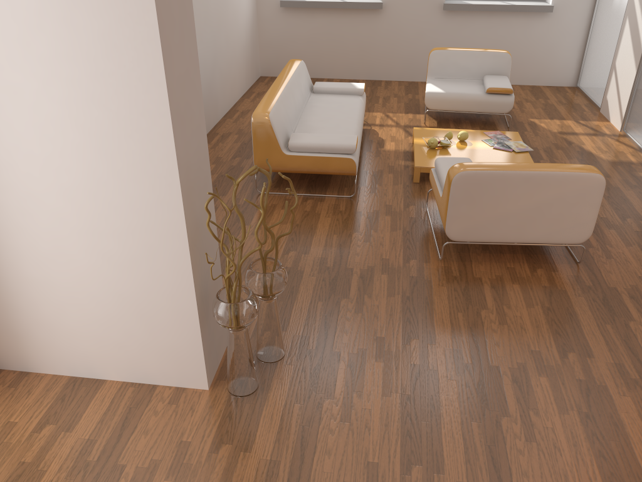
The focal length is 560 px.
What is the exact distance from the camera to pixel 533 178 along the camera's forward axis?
3.28m

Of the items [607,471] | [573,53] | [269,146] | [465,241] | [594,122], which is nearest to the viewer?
[607,471]

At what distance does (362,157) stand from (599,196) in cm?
234

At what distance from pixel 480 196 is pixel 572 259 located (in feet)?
2.78

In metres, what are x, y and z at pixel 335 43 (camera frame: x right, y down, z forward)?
(0.20, -2.66, 7.51)

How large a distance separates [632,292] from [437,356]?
4.56 feet

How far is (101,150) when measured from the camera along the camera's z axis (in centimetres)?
208

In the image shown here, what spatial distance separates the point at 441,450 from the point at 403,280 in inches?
49.9

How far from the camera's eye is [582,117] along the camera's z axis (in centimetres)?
624

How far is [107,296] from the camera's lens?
243cm

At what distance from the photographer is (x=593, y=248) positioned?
3.78 metres

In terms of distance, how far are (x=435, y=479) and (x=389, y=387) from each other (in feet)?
1.71

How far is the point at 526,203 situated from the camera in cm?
336

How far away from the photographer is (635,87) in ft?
18.3

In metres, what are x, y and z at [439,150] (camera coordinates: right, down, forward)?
(1.05, -0.81, 4.94)

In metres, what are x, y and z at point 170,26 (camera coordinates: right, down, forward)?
(-0.52, -0.74, 1.92)

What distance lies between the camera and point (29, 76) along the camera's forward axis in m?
1.97

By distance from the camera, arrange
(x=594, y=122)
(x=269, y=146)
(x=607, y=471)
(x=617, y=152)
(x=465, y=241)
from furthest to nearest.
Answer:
(x=594, y=122)
(x=617, y=152)
(x=269, y=146)
(x=465, y=241)
(x=607, y=471)

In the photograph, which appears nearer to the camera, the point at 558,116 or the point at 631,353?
the point at 631,353

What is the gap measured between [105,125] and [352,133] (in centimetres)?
292

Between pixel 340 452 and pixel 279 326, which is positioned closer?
pixel 340 452

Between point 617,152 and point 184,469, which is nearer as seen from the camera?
point 184,469

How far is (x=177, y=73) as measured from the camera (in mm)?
2004
